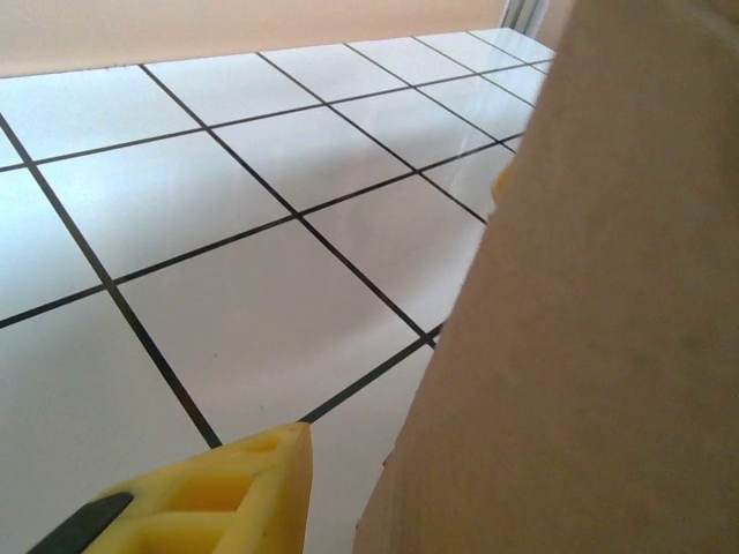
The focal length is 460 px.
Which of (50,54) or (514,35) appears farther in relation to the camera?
(514,35)

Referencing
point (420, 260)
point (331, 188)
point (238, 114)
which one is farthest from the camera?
point (238, 114)

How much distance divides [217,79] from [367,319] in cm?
24.4

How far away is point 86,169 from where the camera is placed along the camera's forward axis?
0.244 meters

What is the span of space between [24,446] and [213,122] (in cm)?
22.1

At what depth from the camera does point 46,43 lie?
1.035 ft

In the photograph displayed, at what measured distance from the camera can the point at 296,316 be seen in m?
0.204

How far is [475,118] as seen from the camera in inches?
15.32

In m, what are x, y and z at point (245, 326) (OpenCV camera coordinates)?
(-0.052, 0.020, 0.195)

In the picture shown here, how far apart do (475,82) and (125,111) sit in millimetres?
317

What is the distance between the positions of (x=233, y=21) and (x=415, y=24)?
0.236 metres

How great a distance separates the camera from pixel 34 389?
0.159 m

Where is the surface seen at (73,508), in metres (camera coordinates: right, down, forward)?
(-0.089, 0.069, 0.137)

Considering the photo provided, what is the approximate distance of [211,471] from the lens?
0.226 feet

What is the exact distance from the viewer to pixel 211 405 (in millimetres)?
168

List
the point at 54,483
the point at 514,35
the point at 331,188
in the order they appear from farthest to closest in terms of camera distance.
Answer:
the point at 514,35
the point at 331,188
the point at 54,483

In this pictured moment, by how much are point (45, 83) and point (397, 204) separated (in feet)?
0.791

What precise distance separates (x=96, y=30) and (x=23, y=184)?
0.564ft

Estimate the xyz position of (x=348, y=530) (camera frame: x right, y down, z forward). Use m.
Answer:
(-0.006, 0.082, 0.148)

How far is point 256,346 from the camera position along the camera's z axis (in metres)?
0.189

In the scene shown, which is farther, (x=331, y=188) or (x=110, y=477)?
(x=331, y=188)

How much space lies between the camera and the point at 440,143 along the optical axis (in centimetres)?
34.5

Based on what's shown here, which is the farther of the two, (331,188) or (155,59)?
(155,59)
